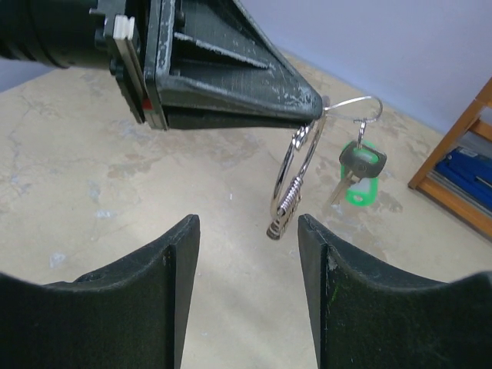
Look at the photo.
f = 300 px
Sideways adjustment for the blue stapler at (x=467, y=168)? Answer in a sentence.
The left/right gap between the gripper fingers and the blue stapler at (x=467, y=168) measures 29.4 centimetres to the right.
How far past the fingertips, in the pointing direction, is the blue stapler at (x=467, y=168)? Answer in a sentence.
The gripper's remaining advance to be level with the blue stapler at (x=467, y=168) is 19.3 centimetres.
